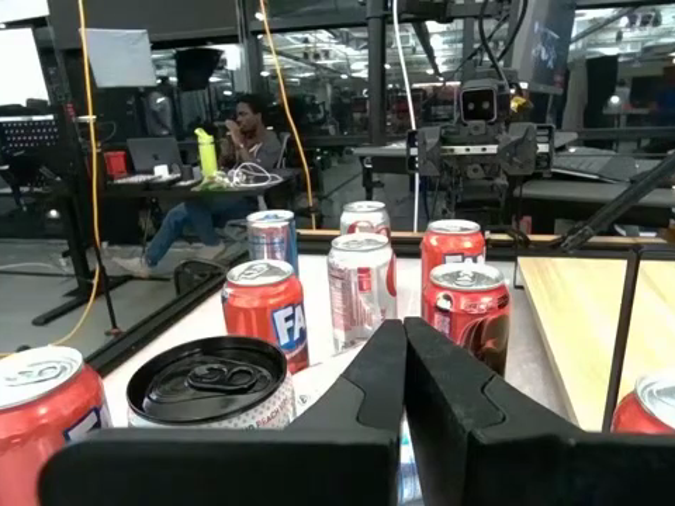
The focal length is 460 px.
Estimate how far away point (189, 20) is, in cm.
334.2
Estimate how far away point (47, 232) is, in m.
3.709
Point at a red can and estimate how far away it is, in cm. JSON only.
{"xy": [28, 405], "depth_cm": 21.4}
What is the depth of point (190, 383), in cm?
15.9
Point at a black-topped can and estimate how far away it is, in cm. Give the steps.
Pixel: (215, 384)
Opposite edges: (130, 382), (291, 382)
Span in the image = 291 − 130 = 161 px
Physical span ≈ 5.8 cm
Depth = focal length × physical span / span in the image = 460 × 5.8 / 161 = 16.6 cm
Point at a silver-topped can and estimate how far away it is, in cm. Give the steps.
Pixel: (366, 215)
Opposite edges: (341, 219), (388, 219)
Span in the image = 388 − 341 = 47 px
Physical span ≈ 6.0 cm
Depth = focal length × physical span / span in the image = 460 × 6.0 / 47 = 58.7 cm
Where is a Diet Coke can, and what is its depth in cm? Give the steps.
Pixel: (362, 259)
Opposite edges: (331, 293), (395, 288)
Span in the image = √((395 − 331)² + (293 − 288)²) = 64 px
Physical span ≈ 6.1 cm
Depth = focal length × physical span / span in the image = 460 × 6.1 / 64 = 43.8 cm
